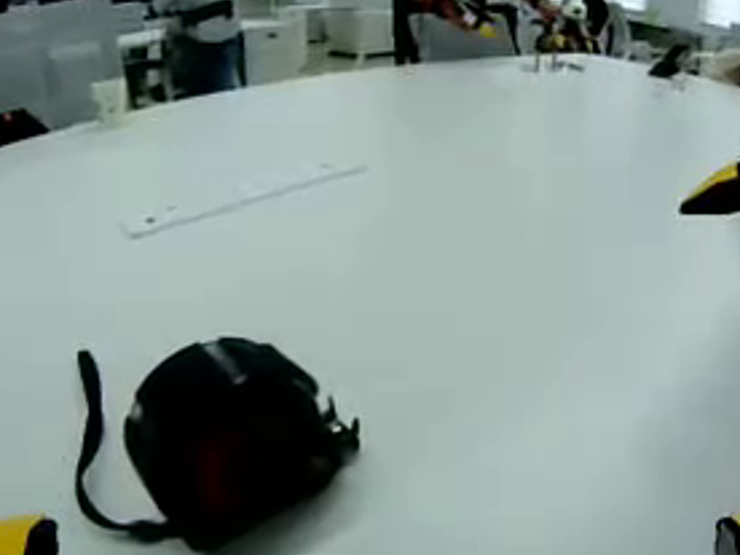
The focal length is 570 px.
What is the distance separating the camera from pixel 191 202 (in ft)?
2.03

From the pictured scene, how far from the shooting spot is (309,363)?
365 millimetres

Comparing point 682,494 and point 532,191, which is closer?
point 682,494

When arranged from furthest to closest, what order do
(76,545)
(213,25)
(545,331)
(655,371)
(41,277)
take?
(213,25) → (41,277) → (545,331) → (655,371) → (76,545)

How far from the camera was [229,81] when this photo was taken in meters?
2.77

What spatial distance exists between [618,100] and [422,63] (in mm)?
617

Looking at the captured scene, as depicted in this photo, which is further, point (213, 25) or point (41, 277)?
point (213, 25)

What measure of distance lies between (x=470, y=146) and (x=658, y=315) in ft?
1.51

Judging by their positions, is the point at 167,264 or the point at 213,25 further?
the point at 213,25

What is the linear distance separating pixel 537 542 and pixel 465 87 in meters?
1.12

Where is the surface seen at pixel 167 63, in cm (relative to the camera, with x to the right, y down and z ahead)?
(-107.0, -110.8, 268.3)

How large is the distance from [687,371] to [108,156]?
2.679 feet

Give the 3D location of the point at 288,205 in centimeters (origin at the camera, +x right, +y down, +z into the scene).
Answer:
(-8.9, -7.8, 60.4)

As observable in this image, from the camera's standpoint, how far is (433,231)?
53.6 cm

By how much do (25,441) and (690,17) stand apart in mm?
6119

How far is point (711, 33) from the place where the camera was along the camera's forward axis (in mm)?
4428

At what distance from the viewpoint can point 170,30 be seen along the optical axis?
255.8 centimetres

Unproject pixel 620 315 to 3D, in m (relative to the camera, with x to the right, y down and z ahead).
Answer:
(0.191, 0.030, 0.404)

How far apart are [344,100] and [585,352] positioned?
841 millimetres

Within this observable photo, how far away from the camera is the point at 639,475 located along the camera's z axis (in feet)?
0.88

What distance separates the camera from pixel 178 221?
574 millimetres

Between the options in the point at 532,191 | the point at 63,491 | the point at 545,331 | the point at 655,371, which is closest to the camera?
the point at 63,491

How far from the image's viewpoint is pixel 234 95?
1.16m
